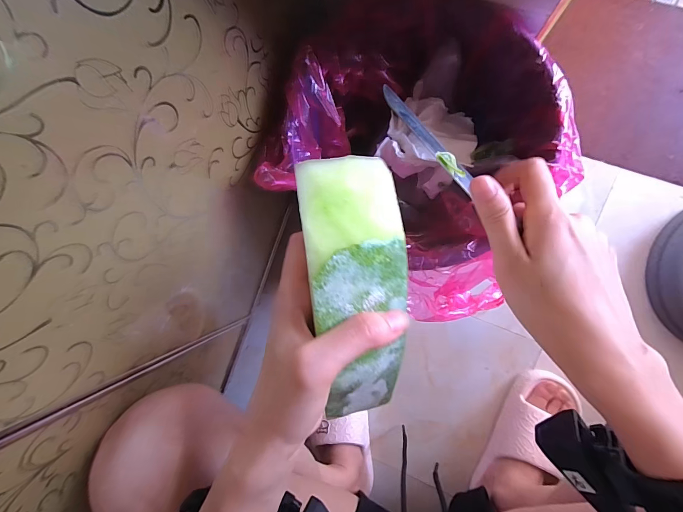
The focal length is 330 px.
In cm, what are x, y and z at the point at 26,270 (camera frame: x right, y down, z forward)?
(-15.8, 0.7, 16.5)

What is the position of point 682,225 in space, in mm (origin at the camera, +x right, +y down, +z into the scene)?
(495, -45, 477)

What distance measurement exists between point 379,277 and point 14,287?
0.598 feet

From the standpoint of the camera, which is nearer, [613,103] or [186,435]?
[186,435]

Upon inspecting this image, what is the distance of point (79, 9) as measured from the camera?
0.149 m

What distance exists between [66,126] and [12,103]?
0.023 metres

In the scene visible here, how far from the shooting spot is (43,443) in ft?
0.718

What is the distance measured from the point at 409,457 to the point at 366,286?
0.501 metres

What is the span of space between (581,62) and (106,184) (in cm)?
64.1

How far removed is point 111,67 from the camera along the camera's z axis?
0.566ft

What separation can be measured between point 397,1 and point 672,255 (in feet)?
1.692

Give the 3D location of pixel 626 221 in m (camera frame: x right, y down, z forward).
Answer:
(0.435, -0.052, 0.503)

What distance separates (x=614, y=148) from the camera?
501 millimetres

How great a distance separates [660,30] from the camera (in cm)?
49.8

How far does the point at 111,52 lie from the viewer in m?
0.170

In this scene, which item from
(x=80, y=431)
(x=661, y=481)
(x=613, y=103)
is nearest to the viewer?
(x=661, y=481)

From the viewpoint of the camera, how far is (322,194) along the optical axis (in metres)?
0.176

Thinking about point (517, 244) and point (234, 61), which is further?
point (234, 61)

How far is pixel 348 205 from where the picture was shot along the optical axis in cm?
17.5

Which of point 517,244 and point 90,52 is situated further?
point 517,244

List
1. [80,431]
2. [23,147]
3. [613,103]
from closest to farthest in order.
[23,147]
[80,431]
[613,103]

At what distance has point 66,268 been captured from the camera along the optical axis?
0.186 m

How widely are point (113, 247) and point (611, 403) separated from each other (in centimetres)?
30.1
